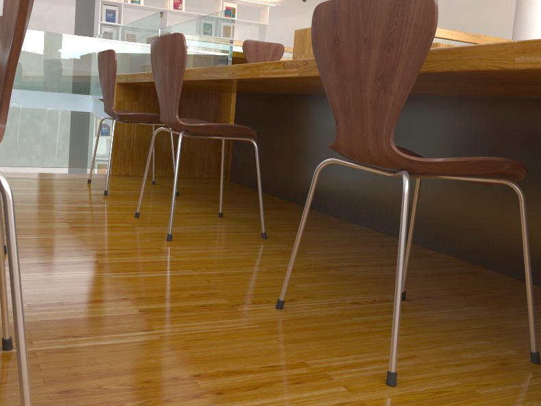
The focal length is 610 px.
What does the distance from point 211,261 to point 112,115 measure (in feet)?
4.80

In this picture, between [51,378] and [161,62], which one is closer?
[51,378]

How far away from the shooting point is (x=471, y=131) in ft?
6.89

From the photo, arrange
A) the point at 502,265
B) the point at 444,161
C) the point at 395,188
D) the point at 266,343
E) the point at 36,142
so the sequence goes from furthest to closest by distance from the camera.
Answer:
1. the point at 36,142
2. the point at 395,188
3. the point at 502,265
4. the point at 266,343
5. the point at 444,161

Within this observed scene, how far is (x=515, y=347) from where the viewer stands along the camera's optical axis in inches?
52.5

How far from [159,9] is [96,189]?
707 centimetres

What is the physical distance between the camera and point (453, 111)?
7.12 feet

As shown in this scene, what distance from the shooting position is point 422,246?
231 centimetres

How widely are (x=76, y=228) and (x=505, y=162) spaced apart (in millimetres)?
1471

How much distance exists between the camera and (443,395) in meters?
1.06

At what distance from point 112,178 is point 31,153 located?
0.48 metres

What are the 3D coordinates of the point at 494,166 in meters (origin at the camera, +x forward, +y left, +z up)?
(1.15, -0.41, 0.07)

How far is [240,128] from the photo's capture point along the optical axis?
2120 mm

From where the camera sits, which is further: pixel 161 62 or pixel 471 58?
pixel 161 62

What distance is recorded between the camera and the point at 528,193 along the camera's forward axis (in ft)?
6.24

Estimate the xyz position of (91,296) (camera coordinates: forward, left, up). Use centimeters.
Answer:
(140, 41, -22)

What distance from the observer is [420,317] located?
147 centimetres

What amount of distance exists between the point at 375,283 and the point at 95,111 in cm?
241

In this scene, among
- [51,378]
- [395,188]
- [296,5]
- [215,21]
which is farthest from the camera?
[296,5]

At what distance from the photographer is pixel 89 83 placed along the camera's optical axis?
11.6 feet

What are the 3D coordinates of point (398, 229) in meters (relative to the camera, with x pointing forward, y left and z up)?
(2.43, -0.50, -0.10)

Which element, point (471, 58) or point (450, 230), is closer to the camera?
point (471, 58)

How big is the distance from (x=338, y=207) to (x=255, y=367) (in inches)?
69.0
